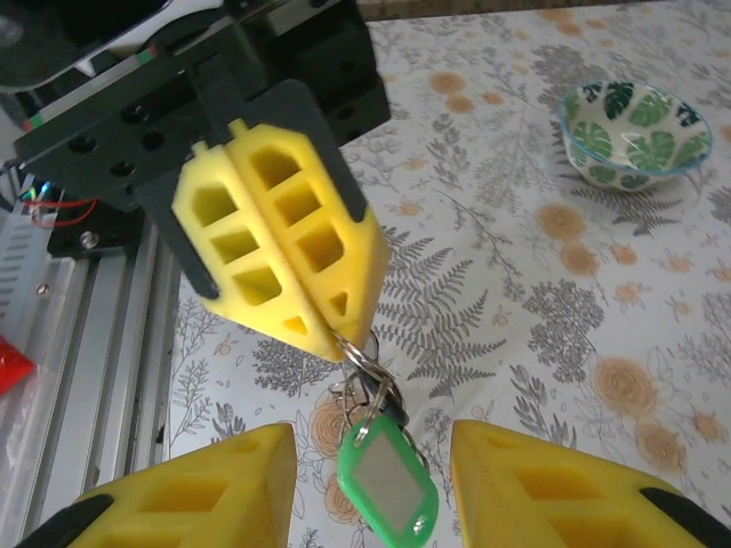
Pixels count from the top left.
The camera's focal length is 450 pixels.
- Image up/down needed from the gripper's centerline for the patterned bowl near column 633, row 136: Up
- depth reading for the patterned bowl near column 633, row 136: 42 cm
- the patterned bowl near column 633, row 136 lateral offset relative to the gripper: Right: 25 cm
